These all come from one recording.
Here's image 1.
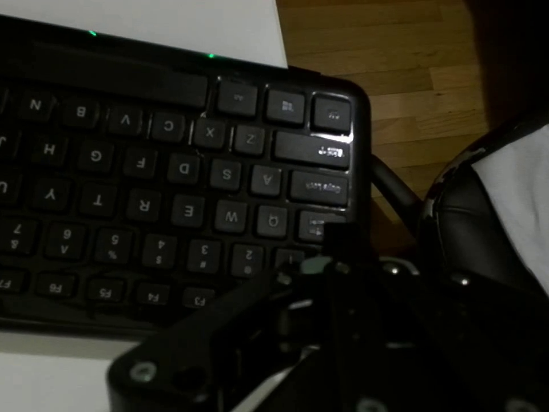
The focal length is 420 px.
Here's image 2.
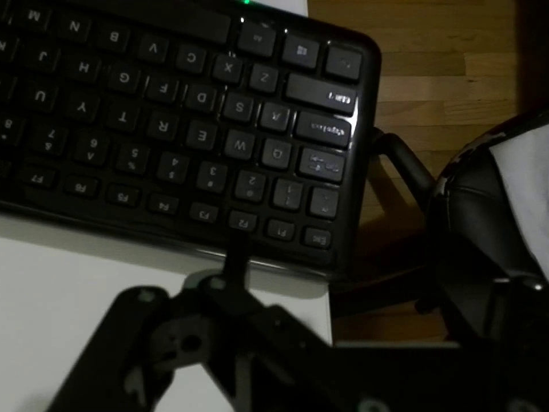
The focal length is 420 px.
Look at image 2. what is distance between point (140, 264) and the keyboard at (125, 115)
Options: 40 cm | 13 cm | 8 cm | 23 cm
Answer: 8 cm
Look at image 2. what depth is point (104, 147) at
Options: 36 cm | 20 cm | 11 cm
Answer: 20 cm
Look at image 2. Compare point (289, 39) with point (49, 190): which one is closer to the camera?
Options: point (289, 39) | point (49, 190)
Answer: point (49, 190)
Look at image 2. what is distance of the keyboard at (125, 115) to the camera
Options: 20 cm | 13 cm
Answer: 20 cm
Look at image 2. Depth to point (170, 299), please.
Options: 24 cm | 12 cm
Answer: 12 cm
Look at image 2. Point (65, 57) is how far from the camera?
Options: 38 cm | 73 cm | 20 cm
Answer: 20 cm
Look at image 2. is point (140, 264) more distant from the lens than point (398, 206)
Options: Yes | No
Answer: No
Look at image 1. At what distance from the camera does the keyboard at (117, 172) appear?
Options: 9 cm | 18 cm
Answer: 18 cm
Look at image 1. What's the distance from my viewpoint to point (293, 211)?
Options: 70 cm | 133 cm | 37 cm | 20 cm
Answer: 20 cm
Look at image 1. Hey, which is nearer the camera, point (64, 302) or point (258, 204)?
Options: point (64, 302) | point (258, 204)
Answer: point (64, 302)
